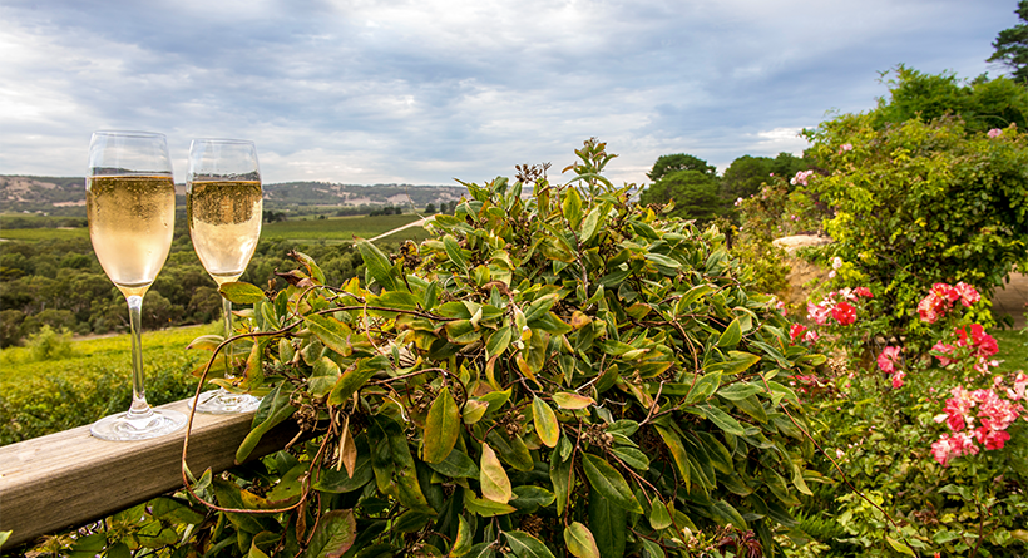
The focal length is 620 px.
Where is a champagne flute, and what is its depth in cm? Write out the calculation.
Position in the image: (133, 250)
Edges: (128, 132), (138, 438)
Apparent size = sqrt((138 - 128)**2 + (438 - 132)**2) = 306 px
Physical size ~ 24.2 cm
Depth = focal length * physical size / apparent size = 620 * 24.2 / 306 = 49.0 cm
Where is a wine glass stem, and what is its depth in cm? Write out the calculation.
Position in the image: (137, 360)
Edges: (134, 295), (139, 418)
Apparent size = sqrt((139 - 134)**2 + (418 - 295)**2) = 123 px
Physical size ~ 8.7 cm
Depth = focal length * physical size / apparent size = 620 * 8.7 / 123 = 43.9 cm
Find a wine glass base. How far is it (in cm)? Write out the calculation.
Position in the image: (138, 425)
Edges: (89, 431), (186, 420)
Apparent size = sqrt((186 - 89)**2 + (431 - 420)**2) = 98 px
Physical size ~ 6.4 cm
Depth = focal length * physical size / apparent size = 620 * 6.4 / 98 = 40.5 cm
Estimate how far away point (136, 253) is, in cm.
48.4
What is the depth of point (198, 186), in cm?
58.1
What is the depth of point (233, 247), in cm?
57.9
